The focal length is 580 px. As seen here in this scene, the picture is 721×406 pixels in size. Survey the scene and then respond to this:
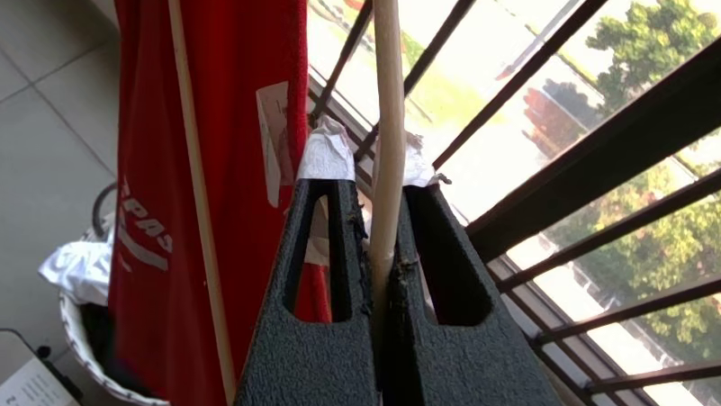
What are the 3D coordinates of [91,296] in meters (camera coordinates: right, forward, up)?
(-0.451, 0.942, -0.157)

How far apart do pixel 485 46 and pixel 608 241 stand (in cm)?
34.2

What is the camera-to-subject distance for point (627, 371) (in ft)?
3.504

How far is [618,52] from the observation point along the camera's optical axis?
2.389 ft

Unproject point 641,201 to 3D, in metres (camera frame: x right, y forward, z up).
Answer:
(0.390, 0.844, 0.004)

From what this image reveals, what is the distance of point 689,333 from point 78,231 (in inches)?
46.30

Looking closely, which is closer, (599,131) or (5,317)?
(599,131)

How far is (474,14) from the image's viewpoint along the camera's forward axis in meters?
0.812

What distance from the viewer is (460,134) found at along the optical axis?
93.9cm

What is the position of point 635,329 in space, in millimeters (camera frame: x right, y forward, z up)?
(446, 996, -205)

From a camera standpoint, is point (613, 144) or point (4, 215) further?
point (4, 215)

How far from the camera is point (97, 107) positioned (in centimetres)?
136.6

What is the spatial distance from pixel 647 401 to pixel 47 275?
3.455 feet

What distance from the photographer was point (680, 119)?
71.2 centimetres

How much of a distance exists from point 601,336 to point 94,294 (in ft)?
2.854

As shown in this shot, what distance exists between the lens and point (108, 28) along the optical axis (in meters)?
1.451

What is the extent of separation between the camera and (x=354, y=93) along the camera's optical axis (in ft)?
3.654

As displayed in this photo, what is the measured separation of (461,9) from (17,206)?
3.416ft

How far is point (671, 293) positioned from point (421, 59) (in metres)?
0.503

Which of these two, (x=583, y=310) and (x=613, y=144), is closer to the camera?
(x=613, y=144)

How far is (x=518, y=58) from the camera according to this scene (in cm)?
81.7
